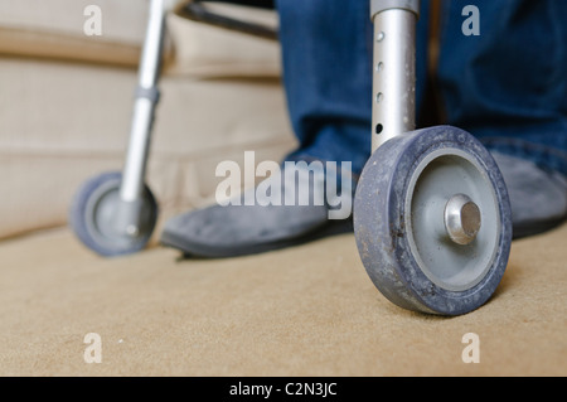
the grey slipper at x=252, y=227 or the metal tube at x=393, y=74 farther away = the grey slipper
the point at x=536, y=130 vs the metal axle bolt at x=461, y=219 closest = the metal axle bolt at x=461, y=219
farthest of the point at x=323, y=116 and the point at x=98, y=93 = the point at x=98, y=93
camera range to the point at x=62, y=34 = 98.4 cm
